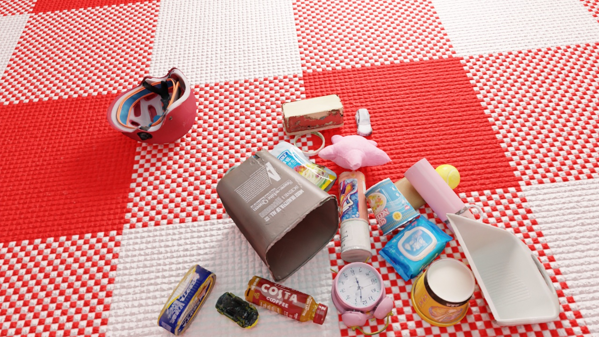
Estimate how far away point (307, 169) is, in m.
1.083
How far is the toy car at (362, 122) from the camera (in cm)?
121.0
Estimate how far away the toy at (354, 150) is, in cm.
109.9
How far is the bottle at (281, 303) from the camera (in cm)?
91.1
